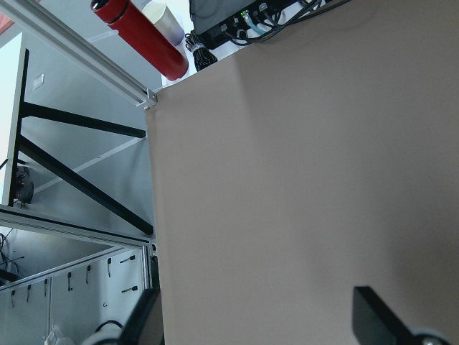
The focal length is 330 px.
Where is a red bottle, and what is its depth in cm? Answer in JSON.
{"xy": [122, 16], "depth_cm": 58.9}
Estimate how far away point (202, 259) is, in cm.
52.0
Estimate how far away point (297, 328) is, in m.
0.421
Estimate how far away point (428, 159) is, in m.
0.420
